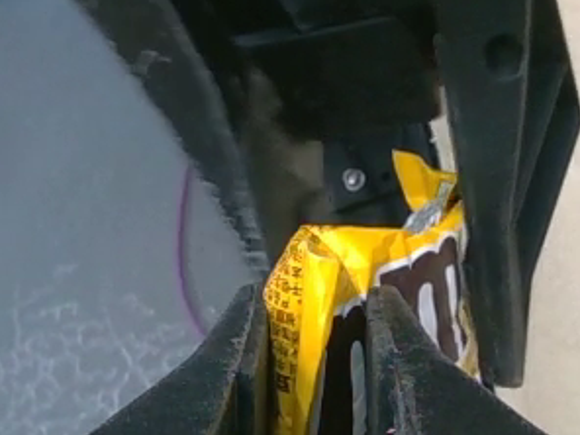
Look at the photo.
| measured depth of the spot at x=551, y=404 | 42.1 centimeters |
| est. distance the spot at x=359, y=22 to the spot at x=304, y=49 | 1.6 centimeters |
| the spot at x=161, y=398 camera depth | 9.4 centimeters |
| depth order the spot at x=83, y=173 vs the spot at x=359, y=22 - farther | the spot at x=83, y=173 |
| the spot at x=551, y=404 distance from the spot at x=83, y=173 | 38.1 centimeters |
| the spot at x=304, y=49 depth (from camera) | 20.9 centimeters |
